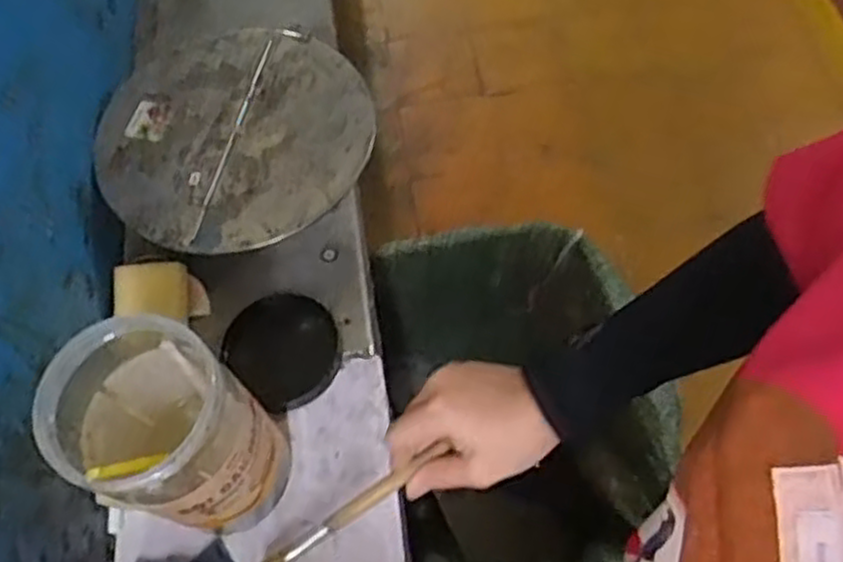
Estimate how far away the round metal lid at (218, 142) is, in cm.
62.2
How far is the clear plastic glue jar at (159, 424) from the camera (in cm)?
46.5
